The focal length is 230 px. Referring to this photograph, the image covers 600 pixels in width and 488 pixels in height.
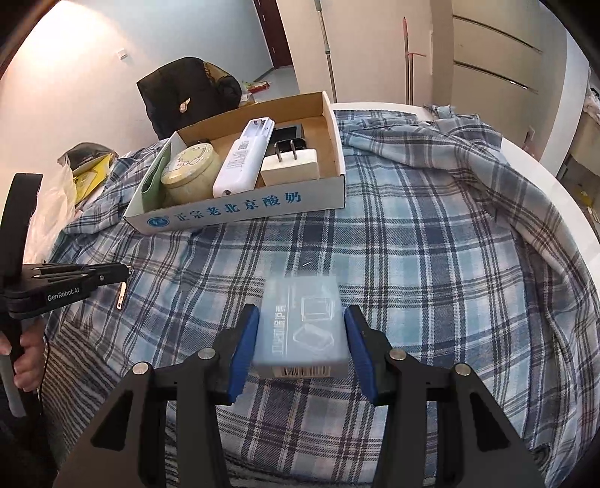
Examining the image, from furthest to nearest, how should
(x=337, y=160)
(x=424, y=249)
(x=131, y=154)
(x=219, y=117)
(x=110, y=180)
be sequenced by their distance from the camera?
1. (x=131, y=154)
2. (x=110, y=180)
3. (x=219, y=117)
4. (x=337, y=160)
5. (x=424, y=249)

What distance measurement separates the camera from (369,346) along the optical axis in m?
0.08

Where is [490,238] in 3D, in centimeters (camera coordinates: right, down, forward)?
(16.7, -1.1, 14.9)

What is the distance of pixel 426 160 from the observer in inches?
7.59

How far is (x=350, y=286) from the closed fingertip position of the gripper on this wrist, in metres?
0.05

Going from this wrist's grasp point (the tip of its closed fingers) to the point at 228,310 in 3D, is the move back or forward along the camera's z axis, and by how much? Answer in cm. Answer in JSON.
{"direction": "forward", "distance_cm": 3.7}

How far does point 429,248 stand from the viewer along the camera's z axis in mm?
161

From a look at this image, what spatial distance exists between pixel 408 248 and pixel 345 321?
89mm

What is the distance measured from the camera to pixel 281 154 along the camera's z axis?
178mm

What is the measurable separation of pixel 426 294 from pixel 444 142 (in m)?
0.15

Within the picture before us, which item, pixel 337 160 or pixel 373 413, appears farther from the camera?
pixel 337 160

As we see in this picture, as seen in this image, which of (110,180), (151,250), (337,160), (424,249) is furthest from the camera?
(110,180)

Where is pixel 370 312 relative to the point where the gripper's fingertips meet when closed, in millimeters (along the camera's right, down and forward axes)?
(47, 5, 16)

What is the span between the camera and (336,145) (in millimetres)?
189

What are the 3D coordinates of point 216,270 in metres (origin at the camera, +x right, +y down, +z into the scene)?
(-0.071, 0.017, 0.189)

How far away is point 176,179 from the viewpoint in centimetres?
20.1

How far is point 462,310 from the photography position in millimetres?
128

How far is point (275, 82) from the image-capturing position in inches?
105.71

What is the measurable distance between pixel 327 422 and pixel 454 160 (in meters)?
0.24

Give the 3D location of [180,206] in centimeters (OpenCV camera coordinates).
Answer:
(-10.8, -4.0, 18.9)

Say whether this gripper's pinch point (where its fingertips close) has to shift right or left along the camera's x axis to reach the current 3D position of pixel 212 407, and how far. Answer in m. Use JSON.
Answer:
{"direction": "left", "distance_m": 0.028}

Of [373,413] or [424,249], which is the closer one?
[373,413]

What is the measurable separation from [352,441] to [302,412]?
0.124 feet

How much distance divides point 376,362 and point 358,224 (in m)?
0.13

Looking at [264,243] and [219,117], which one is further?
[219,117]

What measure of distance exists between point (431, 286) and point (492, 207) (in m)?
0.11

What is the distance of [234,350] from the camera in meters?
0.08
